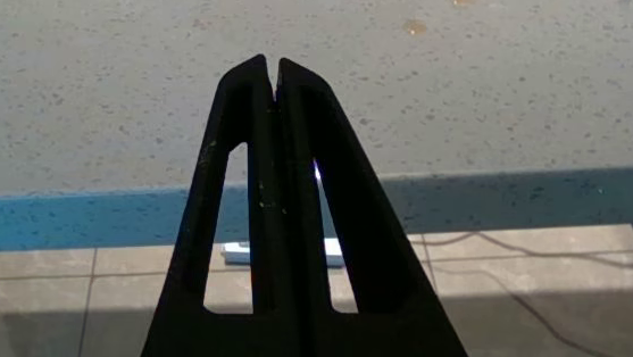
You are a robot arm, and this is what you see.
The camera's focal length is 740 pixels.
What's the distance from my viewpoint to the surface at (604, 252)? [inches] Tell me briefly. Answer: The surface at (604, 252) is at a depth of 56 in.
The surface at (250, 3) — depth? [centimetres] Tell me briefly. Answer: The depth of the surface at (250, 3) is 43 cm.
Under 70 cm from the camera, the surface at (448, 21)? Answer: Yes
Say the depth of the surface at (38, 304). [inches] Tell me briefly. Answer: From where the picture was taken, the surface at (38, 304) is about 55 in away.
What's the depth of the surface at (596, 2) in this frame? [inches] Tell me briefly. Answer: The camera sees the surface at (596, 2) at a depth of 17 in.
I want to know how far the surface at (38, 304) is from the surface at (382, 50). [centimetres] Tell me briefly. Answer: The distance of the surface at (38, 304) from the surface at (382, 50) is about 119 cm.
